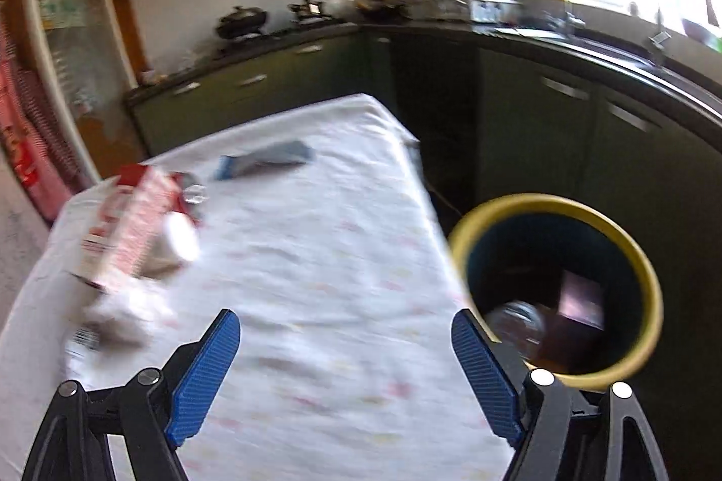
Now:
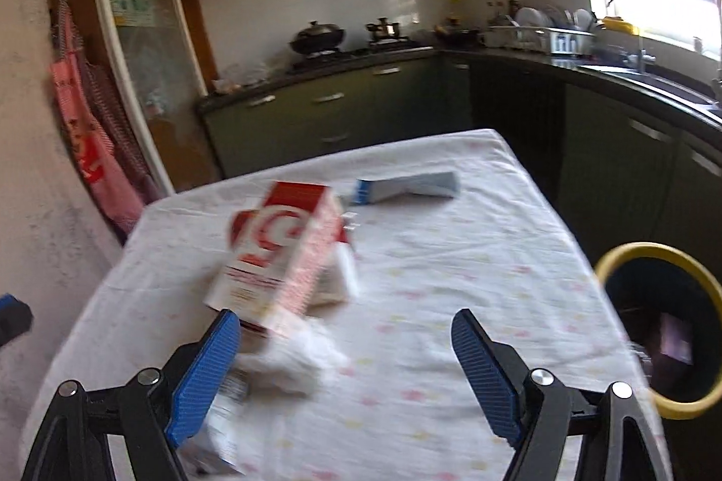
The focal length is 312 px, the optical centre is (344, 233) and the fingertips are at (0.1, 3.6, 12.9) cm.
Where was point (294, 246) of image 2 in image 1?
[123, 217]
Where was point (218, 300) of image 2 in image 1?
[76, 267]
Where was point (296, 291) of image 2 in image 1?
[128, 254]
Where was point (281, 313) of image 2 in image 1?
[114, 273]
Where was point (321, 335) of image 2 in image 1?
[154, 293]
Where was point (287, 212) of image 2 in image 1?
[123, 190]
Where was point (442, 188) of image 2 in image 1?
[292, 155]
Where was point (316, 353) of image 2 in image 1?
[141, 306]
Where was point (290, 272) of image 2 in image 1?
[122, 239]
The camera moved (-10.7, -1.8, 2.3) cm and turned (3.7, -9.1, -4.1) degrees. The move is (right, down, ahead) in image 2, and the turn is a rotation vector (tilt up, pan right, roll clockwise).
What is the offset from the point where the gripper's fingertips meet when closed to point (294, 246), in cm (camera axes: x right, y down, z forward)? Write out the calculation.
Same point in image 1: (123, 217)
Lens distortion: too large to triangulate
Depth ≈ 20.0 cm
Right of the camera = (x - centre x) · depth / focal length = (294 - 344) · 20.0 / 312 = -3.2 cm
Down from the camera = (y - centre y) · depth / focal length = (246 - 233) · 20.0 / 312 = 0.8 cm
Offset = (right, down, depth) - fingertips = (-3.2, 0.8, 20.0) - (0.1, 3.6, 12.9) = (-3.3, -2.8, 7.1) cm
Between the fingers? no
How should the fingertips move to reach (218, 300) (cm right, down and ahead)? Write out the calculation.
Same point in image 1: (76, 267)
Lens distortion: too large to triangulate
Depth ≈ 18.9 cm
Right of the camera ≈ -8.3 cm
Down from the camera ≈ 4.4 cm
Offset = (right, down, depth) - fingertips = (-8.3, 4.4, 18.9) - (0.1, 3.6, 12.9) = (-8.4, 0.8, 6.0) cm
Between the fingers? no
